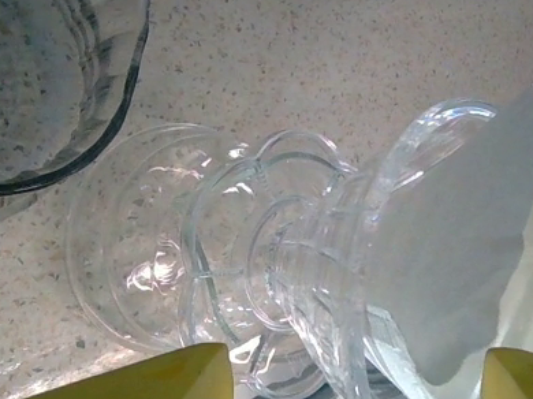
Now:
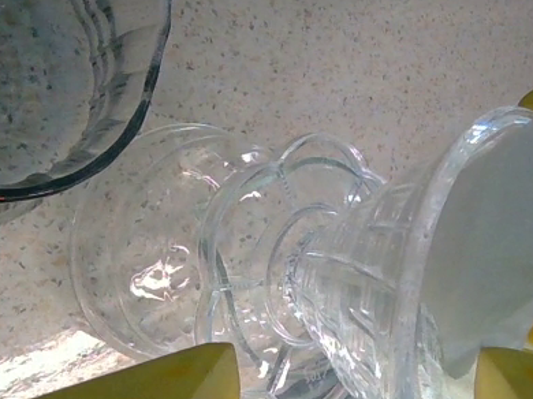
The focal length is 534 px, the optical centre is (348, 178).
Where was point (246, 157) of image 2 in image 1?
[233, 154]
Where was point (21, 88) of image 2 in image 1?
[16, 93]
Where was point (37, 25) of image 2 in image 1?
[30, 33]
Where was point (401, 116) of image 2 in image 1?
[390, 113]
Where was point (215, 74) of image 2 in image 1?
[203, 76]
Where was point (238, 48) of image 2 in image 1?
[226, 50]
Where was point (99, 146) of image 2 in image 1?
[84, 145]
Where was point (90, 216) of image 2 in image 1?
[85, 213]
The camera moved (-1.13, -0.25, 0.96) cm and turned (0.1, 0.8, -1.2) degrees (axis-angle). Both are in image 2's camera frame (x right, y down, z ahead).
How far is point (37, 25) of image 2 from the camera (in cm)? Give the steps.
Same point in image 1: (30, 33)
Lens distortion: small
With the camera's turn undone = (30, 33) rotated by (-0.1, -0.8, 1.2) degrees = (23, 26)
Parallax in x = 23 - 37 = -14 px
Pixels from centre = 23 - 348 = -325 px
Depth = (focal length × move right - pixels from centre × move ahead) / parallax = (534 × (-1.13) - (-325) × 0.96) / (-14) = (-603.42 - (-312)) / (-14) = -291.42 / (-14) = 20.8 cm
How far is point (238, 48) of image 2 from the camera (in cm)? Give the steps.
Same point in image 1: (226, 50)
Lens distortion: small
With the camera's turn undone = (226, 50) rotated by (-0.1, -0.8, 1.2) degrees = (221, 48)
Parallax in x = 221 - 238 = -17 px
Pixels from centre = 221 - 348 = -127 px
Depth = (focal length × move right - pixels from centre × move ahead) / parallax = (534 × (-1.13) - (-127) × 0.96) / (-17) = (-603.42 - (-121.92)) / (-17) = -481.5 / (-17) = 28.3 cm
